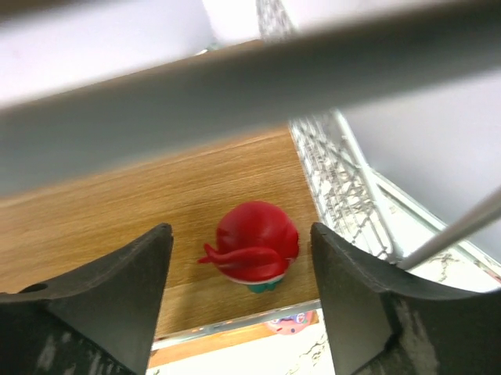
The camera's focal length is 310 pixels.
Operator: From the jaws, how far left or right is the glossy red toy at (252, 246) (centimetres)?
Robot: 0.6 cm right.
